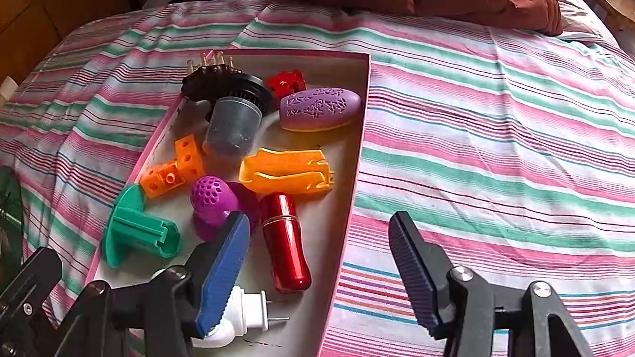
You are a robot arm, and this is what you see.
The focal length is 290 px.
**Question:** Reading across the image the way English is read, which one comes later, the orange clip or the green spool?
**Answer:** the orange clip

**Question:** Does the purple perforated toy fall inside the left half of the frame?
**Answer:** yes

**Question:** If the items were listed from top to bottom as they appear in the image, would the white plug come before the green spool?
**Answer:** no

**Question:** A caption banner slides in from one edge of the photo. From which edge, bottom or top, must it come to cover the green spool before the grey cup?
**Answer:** bottom

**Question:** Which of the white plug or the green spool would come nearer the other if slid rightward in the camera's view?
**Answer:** the green spool

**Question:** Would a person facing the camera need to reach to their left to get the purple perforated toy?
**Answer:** no

